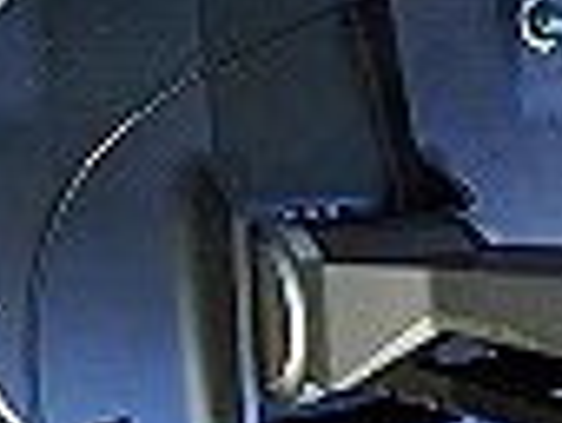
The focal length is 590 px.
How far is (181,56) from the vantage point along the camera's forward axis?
0.46 meters

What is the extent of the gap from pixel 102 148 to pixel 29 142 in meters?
0.05

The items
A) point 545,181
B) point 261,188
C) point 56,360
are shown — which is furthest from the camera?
point 545,181

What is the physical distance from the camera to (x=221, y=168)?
46.1 centimetres

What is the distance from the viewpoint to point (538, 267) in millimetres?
292

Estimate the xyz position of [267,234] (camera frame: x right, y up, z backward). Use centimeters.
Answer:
(-1.0, -1.5, -40.0)

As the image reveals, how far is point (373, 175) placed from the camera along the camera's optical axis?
55.5 cm

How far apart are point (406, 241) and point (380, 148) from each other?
17.2cm

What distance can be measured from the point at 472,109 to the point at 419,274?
1.058 feet

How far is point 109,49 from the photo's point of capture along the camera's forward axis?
0.43 m

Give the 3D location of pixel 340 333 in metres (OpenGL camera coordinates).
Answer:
(0.033, -0.070, -0.348)

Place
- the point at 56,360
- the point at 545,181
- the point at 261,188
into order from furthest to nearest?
the point at 545,181 > the point at 261,188 > the point at 56,360

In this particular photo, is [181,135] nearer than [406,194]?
Yes

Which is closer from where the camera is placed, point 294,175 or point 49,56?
point 49,56

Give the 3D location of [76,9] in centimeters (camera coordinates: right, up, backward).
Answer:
(-15.3, 15.1, -42.6)

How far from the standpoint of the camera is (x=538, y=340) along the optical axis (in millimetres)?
273

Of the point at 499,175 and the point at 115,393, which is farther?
the point at 499,175

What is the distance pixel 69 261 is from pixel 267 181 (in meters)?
0.18

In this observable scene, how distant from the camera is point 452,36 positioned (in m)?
0.59

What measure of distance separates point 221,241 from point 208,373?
3.59 inches

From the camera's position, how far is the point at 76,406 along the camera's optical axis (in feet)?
1.24

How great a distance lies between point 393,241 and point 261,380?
0.13 m

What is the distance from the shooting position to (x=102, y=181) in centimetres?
41.2
